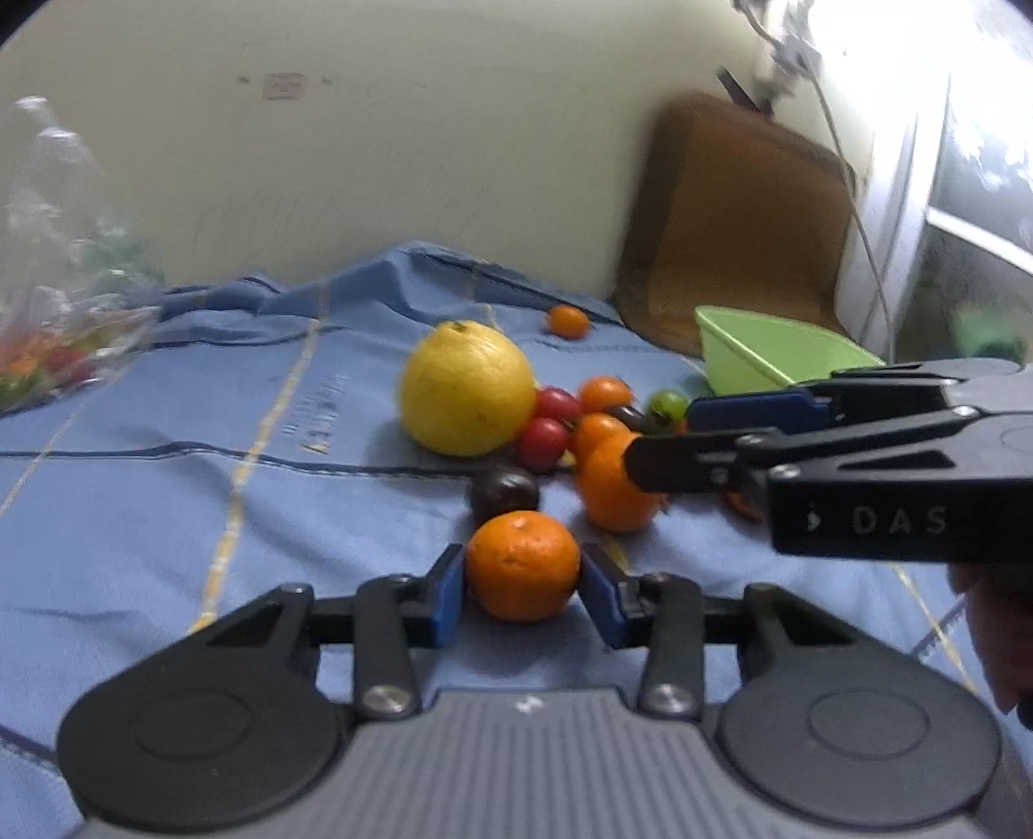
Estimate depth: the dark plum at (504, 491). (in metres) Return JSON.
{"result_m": 0.179}
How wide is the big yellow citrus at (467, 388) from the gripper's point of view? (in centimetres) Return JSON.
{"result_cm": 6.2}
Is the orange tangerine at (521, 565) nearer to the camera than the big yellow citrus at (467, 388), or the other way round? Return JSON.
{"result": "orange tangerine"}
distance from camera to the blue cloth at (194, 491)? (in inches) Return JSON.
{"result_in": 6.9}
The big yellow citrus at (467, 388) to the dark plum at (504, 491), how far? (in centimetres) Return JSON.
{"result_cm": 4.9}
